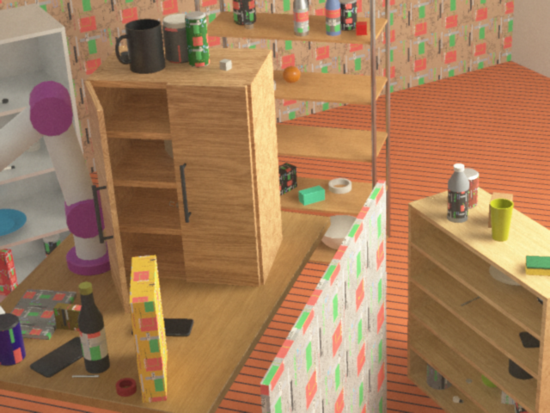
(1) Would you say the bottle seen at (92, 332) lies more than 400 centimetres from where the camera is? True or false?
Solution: false
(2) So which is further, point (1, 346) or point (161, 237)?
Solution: point (161, 237)
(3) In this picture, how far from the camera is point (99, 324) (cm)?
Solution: about 259 centimetres
